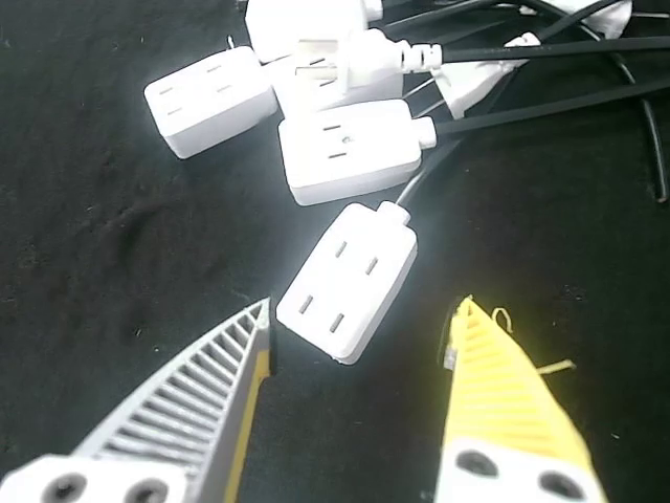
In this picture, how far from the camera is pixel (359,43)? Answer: 0.169 metres
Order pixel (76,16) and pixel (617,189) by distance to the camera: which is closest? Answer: Pixel (617,189)
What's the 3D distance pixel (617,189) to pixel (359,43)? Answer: 0.103 metres
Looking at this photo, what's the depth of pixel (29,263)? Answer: 0.207 metres
